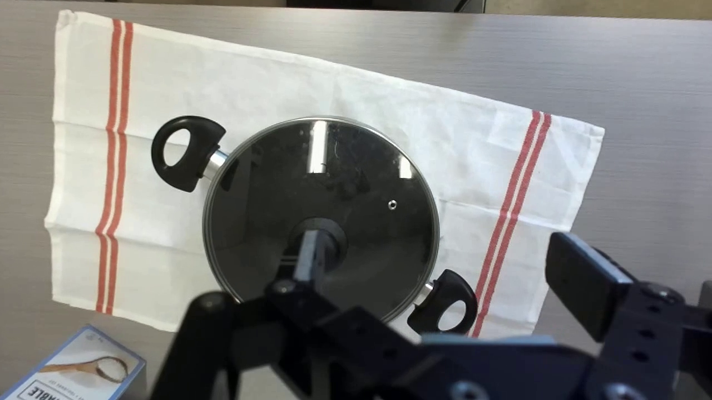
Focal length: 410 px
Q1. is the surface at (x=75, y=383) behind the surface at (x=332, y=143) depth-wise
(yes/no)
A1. yes

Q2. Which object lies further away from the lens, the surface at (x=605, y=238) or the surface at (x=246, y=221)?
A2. the surface at (x=605, y=238)

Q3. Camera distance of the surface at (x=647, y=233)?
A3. 518 mm

